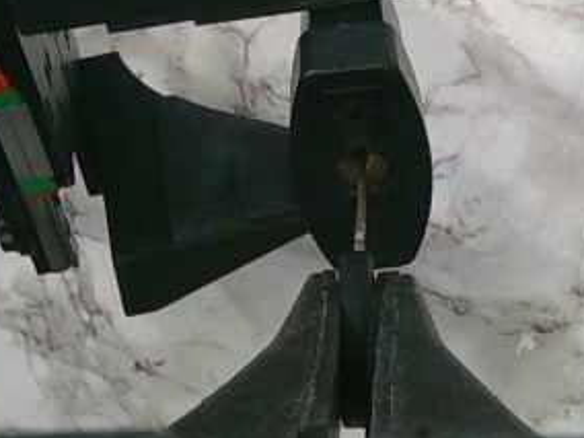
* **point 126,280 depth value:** 209 mm
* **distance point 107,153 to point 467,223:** 135 mm
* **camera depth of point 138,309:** 216 mm
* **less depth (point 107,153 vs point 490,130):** Point 107,153
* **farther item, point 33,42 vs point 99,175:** Point 99,175
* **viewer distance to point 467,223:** 298 mm
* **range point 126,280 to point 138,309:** 11 mm
